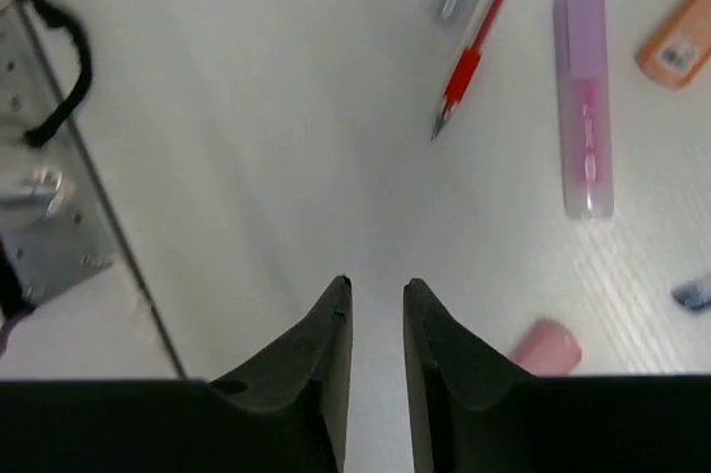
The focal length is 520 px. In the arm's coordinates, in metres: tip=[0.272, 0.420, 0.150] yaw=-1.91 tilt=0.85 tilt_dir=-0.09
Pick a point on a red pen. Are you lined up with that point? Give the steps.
Red pen: at (464, 69)
Spot straight below the gripper: (454, 239)
Error right in the image ≈ 0.007 m
Error up in the image ≈ 0.094 m
Image right, in the arm's axes = (cos(yaw), sin(yaw)) = (cos(-1.91), sin(-1.91)) = (-0.333, -0.943)
Image up, in the arm's axes = (-sin(yaw), cos(yaw)) = (0.943, -0.333)
Move = error right · image right + error up · image up = 0.007 · (-0.333, -0.943) + 0.094 · (0.943, -0.333) = (0.086, -0.038) m
Target = tip + move = (0.272, 0.420) + (0.086, -0.038) = (0.358, 0.382) m
Length of the move = √(0.086² + (-0.038)²) = 0.094 m
Lined up (within 0.02 m)? 0.094 ≥ 0.02, so no
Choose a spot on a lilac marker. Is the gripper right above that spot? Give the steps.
Lilac marker: at (580, 9)
Spot straight below the gripper: (454, 239)
Error right in the image ≈ 0.065 m
Error up in the image ≈ 0.118 m
Image right, in the arm's axes = (cos(yaw), sin(yaw)) = (cos(-1.91), sin(-1.91)) = (-0.333, -0.943)
Image up, in the arm's axes = (-sin(yaw), cos(yaw)) = (0.943, -0.333)
Move = error right · image right + error up · image up = 0.065 · (-0.333, -0.943) + 0.118 · (0.943, -0.333) = (0.090, -0.101) m
Target = tip + move = (0.272, 0.420) + (0.090, -0.101) = (0.362, 0.319) m
Length of the move = √(0.090² + (-0.101)²) = 0.135 m
Lined up (within 0.02 m)? 0.135 ≥ 0.02, so no
